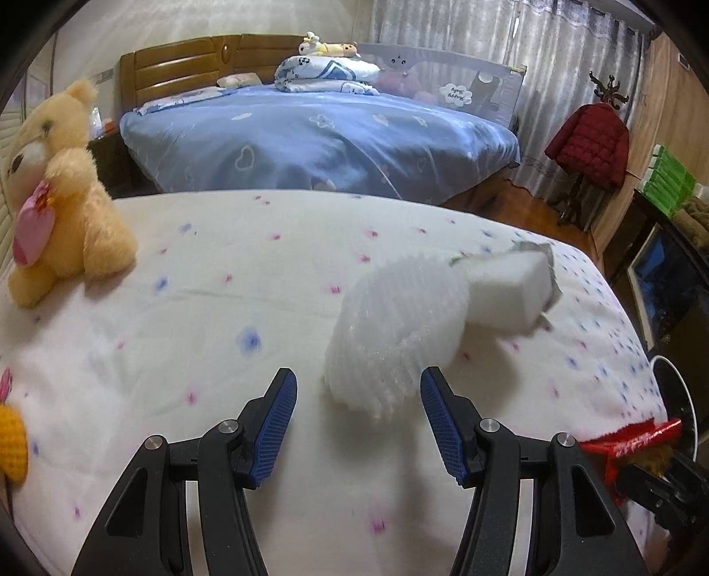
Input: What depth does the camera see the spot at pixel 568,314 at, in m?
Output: Approx. 0.206m
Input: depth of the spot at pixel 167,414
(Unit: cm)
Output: Approx. 11.3cm
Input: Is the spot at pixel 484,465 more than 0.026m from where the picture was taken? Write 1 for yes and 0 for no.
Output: 1
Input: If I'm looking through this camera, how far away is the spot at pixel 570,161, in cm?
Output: Approx. 135.4cm
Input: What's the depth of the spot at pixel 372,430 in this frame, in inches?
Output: Approx. 5.0in
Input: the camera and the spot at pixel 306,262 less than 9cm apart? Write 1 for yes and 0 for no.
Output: 0
